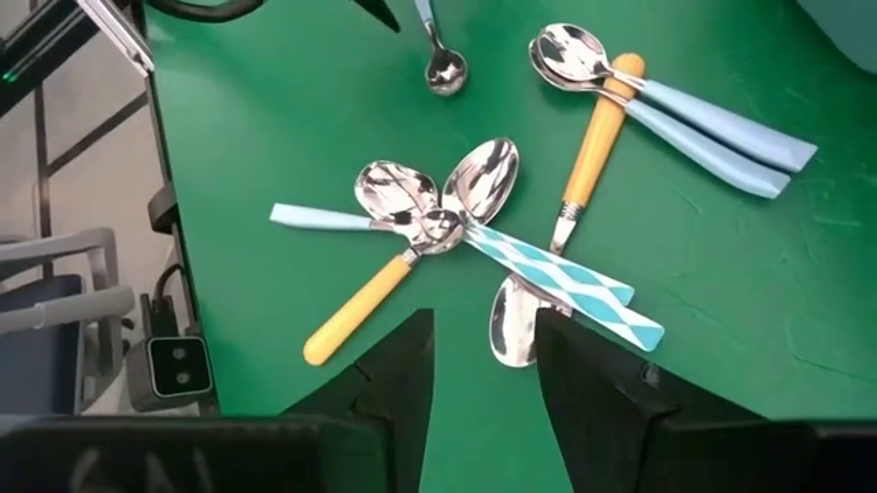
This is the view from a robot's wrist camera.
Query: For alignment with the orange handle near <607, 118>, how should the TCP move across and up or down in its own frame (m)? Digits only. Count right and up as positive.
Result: 0.082, 0.038
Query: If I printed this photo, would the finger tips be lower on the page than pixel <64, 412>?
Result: no
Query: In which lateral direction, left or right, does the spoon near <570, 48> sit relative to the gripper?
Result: right
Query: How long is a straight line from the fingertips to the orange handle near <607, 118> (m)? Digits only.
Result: 0.187
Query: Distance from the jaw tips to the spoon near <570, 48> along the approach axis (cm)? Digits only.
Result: 18.7
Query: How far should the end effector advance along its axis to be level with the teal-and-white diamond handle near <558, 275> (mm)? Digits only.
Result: 122
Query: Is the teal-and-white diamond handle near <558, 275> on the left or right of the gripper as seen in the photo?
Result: right
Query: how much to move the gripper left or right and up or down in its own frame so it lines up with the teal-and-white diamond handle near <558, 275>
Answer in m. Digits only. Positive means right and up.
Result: 0.051, -0.040
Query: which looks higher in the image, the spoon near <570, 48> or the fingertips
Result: the spoon near <570, 48>
